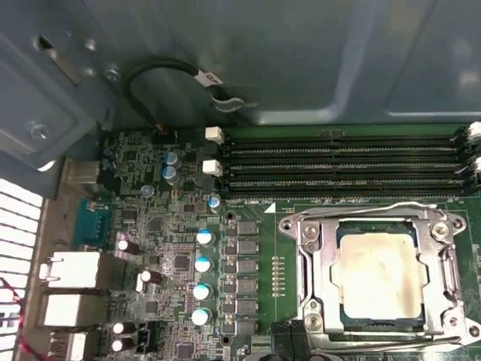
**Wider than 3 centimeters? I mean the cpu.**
yes

